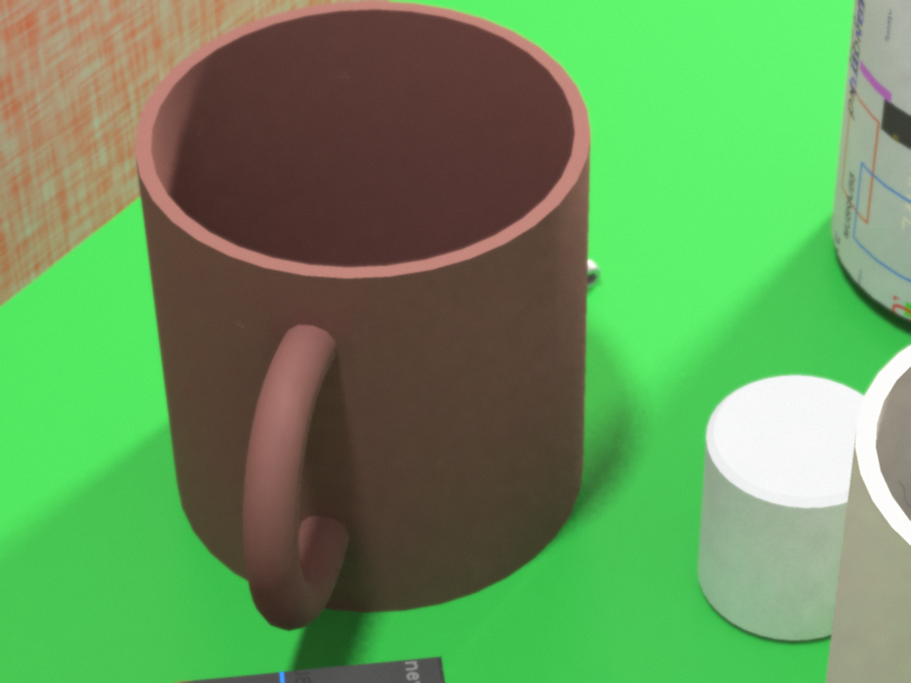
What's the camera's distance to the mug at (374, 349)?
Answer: About 18.4 inches
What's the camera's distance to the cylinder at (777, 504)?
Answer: About 19.0 inches
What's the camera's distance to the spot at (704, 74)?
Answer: About 25.5 inches
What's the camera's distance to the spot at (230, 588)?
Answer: About 20.5 inches
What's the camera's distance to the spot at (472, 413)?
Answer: About 19.1 inches
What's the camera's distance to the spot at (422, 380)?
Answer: About 18.7 inches
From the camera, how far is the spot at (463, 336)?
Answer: About 18.5 inches
